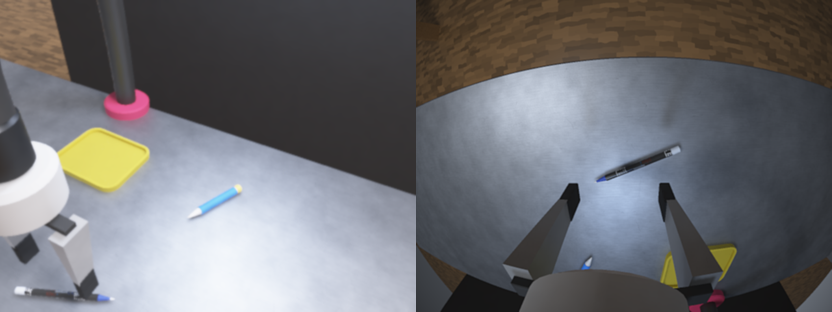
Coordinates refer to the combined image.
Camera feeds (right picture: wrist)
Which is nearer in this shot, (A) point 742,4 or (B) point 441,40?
(A) point 742,4

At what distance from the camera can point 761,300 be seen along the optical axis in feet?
1.71

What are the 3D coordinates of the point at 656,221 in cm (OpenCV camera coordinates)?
(4.8, 9.6, 26.5)

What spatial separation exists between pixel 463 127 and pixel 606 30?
0.94 metres

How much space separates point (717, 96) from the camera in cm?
20.6

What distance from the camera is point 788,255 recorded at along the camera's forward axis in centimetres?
30.1

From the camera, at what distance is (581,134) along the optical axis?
0.23 metres

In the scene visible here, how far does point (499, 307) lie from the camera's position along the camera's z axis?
0.54 metres

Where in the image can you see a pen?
(640,164)

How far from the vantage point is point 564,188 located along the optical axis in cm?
25.4

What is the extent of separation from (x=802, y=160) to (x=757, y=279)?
32.6 centimetres

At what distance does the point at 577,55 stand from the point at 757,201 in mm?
1059

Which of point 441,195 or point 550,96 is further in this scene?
point 441,195

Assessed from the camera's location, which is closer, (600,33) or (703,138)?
(703,138)

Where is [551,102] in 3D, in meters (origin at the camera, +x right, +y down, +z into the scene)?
(-0.089, -0.065, 0.217)

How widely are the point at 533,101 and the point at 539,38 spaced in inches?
40.18

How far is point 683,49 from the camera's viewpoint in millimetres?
911

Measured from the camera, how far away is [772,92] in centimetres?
19.6
